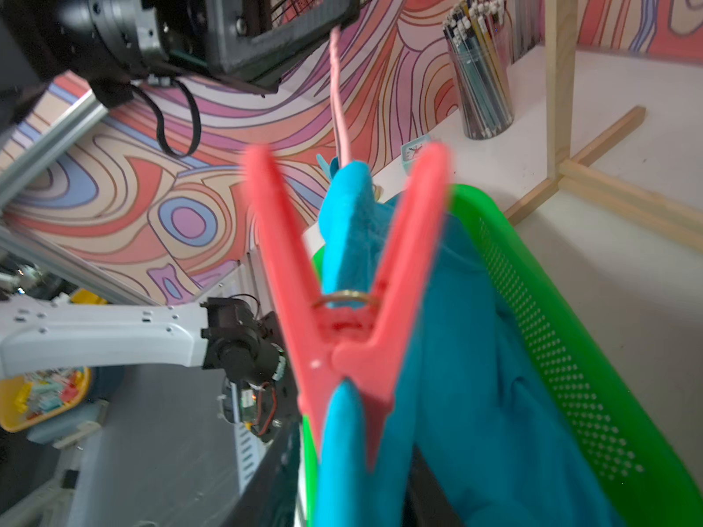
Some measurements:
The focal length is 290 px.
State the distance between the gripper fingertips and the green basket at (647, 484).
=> Measured from the fingertips, the green basket at (647, 484) is 8.9 in away.
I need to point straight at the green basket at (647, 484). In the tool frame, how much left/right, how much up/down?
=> To line the gripper up with the green basket at (647, 484) in its own frame, it should move 7.4 in to the right and 4.5 in down.
